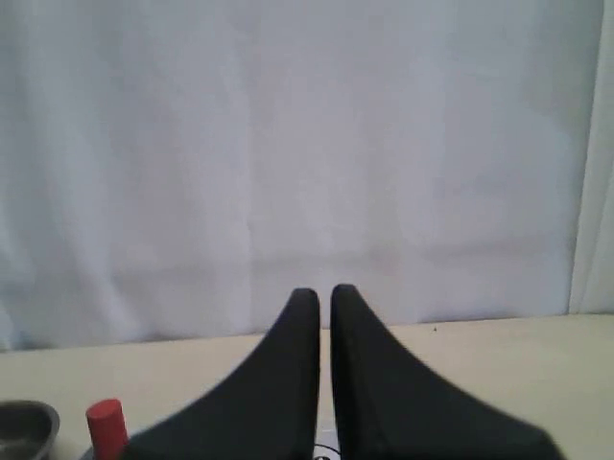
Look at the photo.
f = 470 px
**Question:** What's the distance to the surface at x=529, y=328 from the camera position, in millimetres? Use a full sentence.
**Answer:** In camera coordinates, the surface at x=529, y=328 has a depth of 672 mm.

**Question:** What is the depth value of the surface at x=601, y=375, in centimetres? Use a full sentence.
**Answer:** From the lens, the surface at x=601, y=375 is about 54.7 cm away.

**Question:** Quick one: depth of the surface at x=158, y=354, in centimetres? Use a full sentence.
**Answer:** Relative to the camera, the surface at x=158, y=354 sits at a depth of 71.0 cm.

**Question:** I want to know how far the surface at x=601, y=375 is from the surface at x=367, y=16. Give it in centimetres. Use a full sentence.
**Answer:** The straight-line distance between the surface at x=601, y=375 and the surface at x=367, y=16 is 51.6 cm.

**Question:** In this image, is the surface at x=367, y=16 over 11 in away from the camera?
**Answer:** yes

